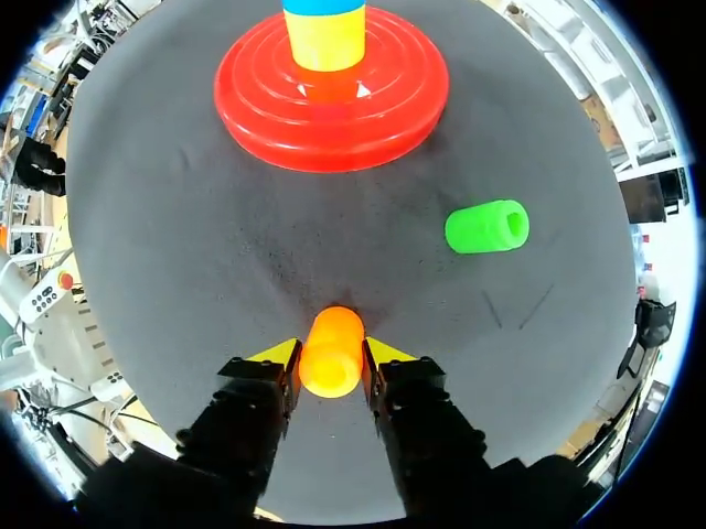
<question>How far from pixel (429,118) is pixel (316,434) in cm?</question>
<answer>23.1 cm</answer>
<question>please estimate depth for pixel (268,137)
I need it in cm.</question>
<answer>11.1 cm</answer>
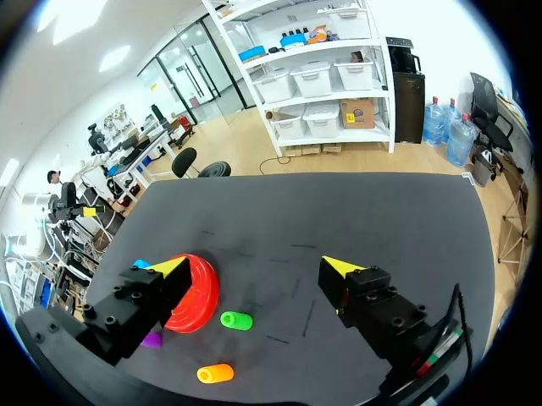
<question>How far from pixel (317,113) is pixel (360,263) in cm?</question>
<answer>140.1 cm</answer>
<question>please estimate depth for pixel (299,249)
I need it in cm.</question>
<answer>29.0 cm</answer>
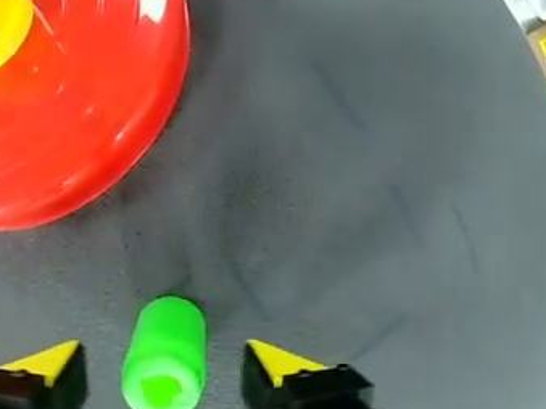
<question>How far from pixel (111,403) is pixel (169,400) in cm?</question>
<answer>7.0 cm</answer>
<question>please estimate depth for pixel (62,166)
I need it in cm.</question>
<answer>9.9 cm</answer>
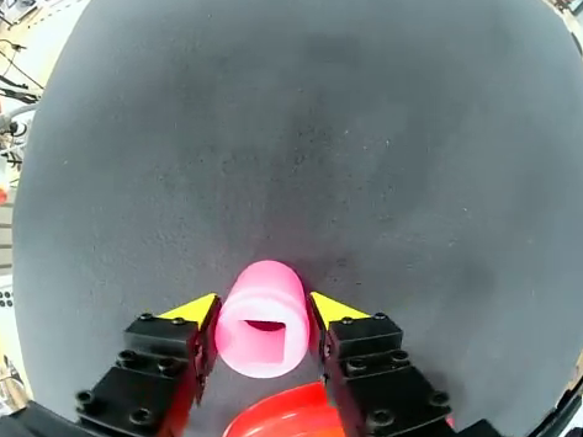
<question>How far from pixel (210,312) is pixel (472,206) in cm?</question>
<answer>14.7 cm</answer>
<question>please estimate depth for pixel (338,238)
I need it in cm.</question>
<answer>13.1 cm</answer>
